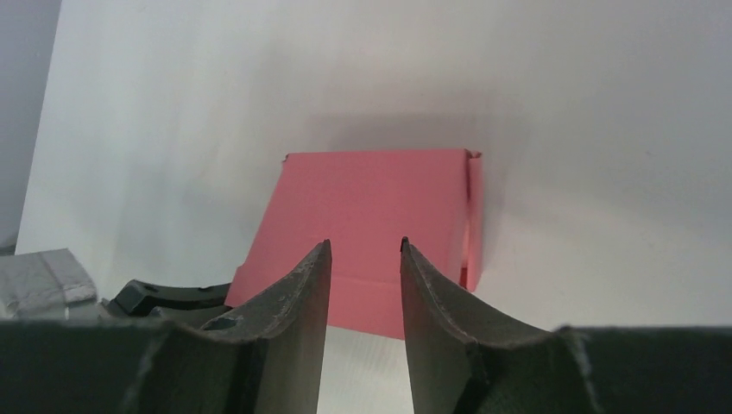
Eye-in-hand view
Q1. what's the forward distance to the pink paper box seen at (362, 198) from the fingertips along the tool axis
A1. 5.3 cm.

